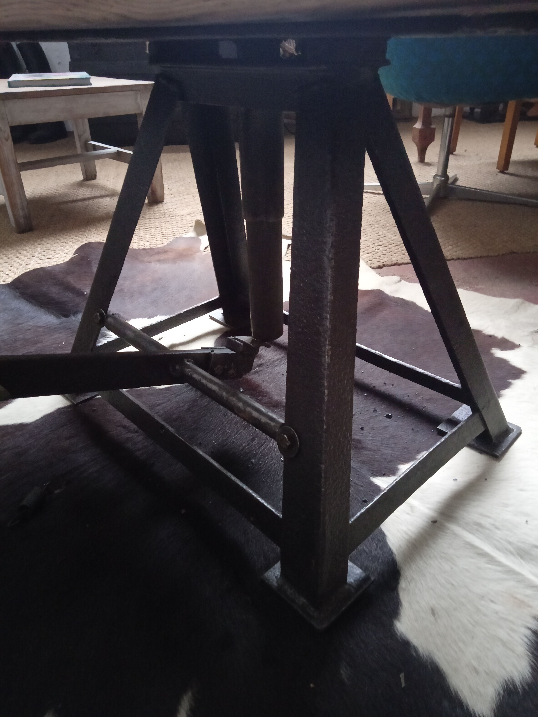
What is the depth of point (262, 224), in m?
0.723
